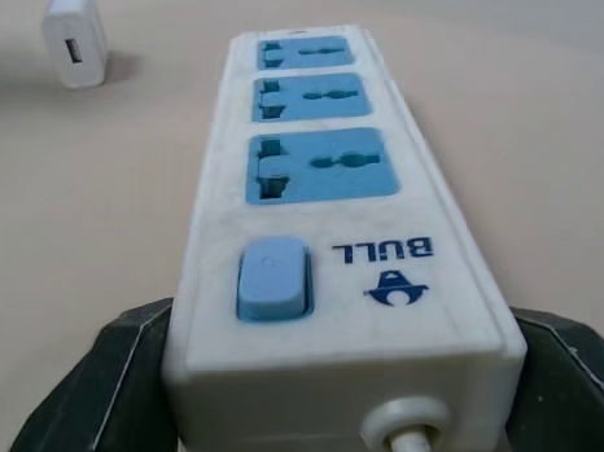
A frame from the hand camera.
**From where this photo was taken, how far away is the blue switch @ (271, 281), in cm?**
8.2 cm

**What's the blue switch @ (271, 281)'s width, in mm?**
12 mm

